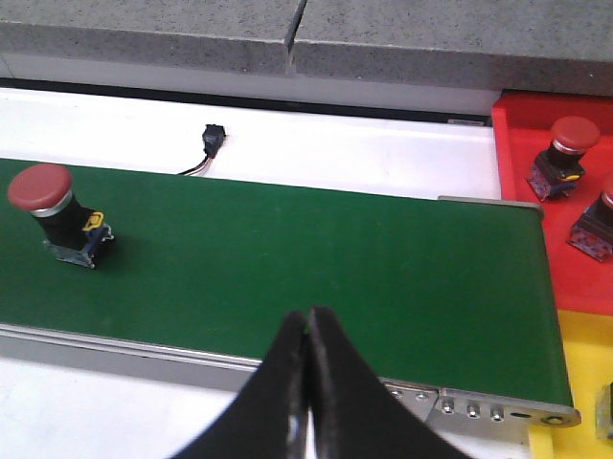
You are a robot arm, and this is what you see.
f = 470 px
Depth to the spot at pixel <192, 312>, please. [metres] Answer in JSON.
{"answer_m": 0.320}
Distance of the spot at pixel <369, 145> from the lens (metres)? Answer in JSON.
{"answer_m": 0.508}
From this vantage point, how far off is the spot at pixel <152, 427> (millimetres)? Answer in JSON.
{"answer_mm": 342}
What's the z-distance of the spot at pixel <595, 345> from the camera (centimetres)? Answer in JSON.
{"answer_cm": 35.9}
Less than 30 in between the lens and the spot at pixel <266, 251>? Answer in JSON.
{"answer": true}
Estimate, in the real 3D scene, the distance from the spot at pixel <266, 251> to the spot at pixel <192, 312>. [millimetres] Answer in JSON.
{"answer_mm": 68}
